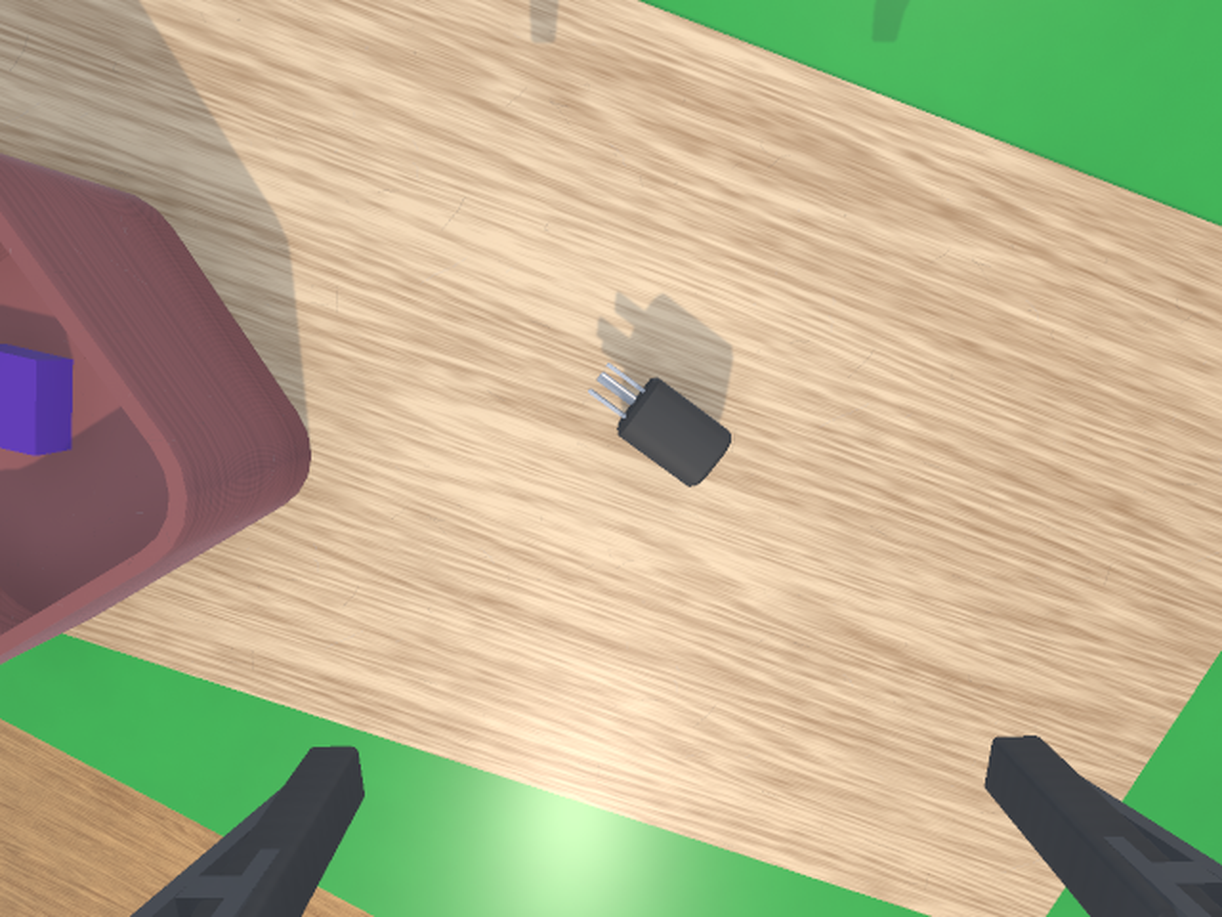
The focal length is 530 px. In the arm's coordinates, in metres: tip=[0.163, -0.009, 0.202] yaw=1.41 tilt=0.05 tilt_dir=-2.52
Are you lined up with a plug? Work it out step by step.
Plug: pixel (667, 428)
Spot straight below the gripper: (645, 506)
Gap right in the picture ≈ 0.007 m
Gap up in the picture ≈ 0.042 m
Picture right, in the arm's axes = (cos(yaw), sin(yaw)) = (cos(1.41), sin(1.41)) = (0.160, 0.987)
Picture up, in the arm's axes = (-sin(yaw), cos(yaw)) = (-0.987, 0.160)
Move = gap right * picture right + gap up * picture up = 0.007 * (0.160, 0.987) + 0.042 * (-0.987, 0.160) = (-0.040, 0.014) m
New position = tip + move = (0.163, -0.009) + (-0.040, 0.014) = (0.123, 0.005) m
Length of the move = sqrt((-0.040)^2 + 0.014^2) = 0.042 m
Lined up (within 0.02 m)? 0.042 >= 0.02, so no
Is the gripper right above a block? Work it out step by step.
Block: pixel (35, 402)
Spot straight below the gripper: (645, 506)
Gap right in the picture ≈ -0.260 m
Gap up in the picture ≈ 0.054 m
Picture right, in the arm's axes = (cos(yaw), sin(yaw)) = (cos(1.41), sin(1.41)) = (0.160, 0.987)
Picture up, in the arm's axes = (-sin(yaw), cos(yaw)) = (-0.987, 0.160)
Move = gap right * picture right + gap up * picture up = -0.260 * (0.160, 0.987) + 0.054 * (-0.987, 0.160) = (-0.095, -0.248) m
New position = tip + move = (0.163, -0.009) + (-0.095, -0.248) = (0.068, -0.257) m
Length of the move = sqrt((-0.095)^2 + (-0.248)^2) = 0.266 m
Lined up (within 0.02 m)? 0.266 >= 0.02, so no
